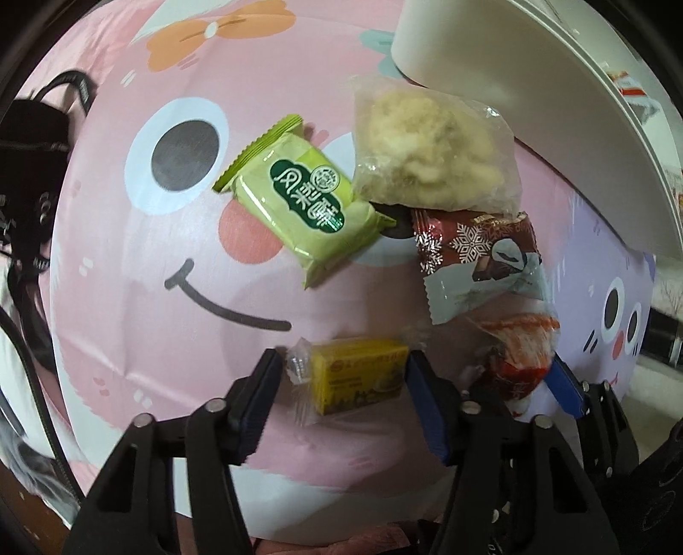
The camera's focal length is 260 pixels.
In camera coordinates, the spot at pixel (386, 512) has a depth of 6.0 in.
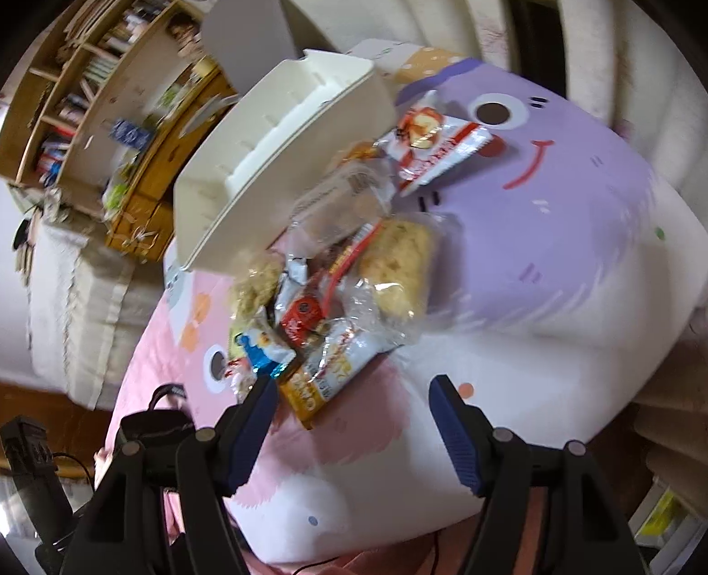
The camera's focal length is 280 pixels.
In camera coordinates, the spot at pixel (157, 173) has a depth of 37.7 in.
